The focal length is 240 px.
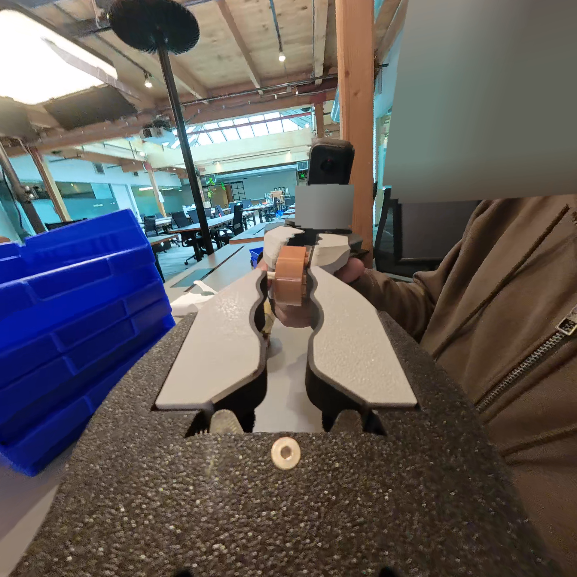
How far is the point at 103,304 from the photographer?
274mm

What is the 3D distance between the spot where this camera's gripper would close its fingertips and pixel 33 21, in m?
0.648

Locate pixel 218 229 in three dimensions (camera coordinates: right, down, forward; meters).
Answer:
(-1.351, -1.138, 4.642)

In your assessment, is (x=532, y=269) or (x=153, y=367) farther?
(x=532, y=269)

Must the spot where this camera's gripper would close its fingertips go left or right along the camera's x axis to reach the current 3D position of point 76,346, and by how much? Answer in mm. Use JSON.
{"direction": "left", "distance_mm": 214}

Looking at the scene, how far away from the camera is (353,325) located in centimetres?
8.7

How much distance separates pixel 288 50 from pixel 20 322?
19.358ft

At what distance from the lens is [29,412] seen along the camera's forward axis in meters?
0.218

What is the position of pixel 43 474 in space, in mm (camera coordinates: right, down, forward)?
(-234, 178, 231)

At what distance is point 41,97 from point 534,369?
3.337 feet

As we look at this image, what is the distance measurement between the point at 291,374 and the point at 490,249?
0.281 metres

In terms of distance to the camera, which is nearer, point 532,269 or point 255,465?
point 255,465

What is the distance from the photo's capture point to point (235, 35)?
3.431 m

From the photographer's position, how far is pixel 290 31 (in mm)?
3807

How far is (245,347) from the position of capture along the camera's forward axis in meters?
0.079

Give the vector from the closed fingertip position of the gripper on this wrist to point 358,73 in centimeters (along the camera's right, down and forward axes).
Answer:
(39.2, -119.1, 121.0)

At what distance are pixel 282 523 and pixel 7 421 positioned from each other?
296 mm

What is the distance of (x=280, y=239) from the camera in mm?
181

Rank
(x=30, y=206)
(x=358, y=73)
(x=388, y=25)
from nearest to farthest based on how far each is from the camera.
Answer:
(x=30, y=206), (x=358, y=73), (x=388, y=25)

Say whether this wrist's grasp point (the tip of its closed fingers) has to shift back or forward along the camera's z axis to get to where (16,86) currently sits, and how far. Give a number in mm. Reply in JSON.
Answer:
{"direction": "forward", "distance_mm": 389}

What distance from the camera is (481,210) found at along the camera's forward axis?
0.313m

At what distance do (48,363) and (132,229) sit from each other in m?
0.181

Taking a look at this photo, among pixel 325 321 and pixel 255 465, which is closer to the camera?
pixel 255 465

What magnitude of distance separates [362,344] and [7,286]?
0.924 ft

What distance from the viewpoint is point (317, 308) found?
0.097 metres

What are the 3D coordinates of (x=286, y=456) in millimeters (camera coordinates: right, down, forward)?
(0, 37, 53)

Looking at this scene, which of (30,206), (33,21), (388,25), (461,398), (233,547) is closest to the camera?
(233,547)
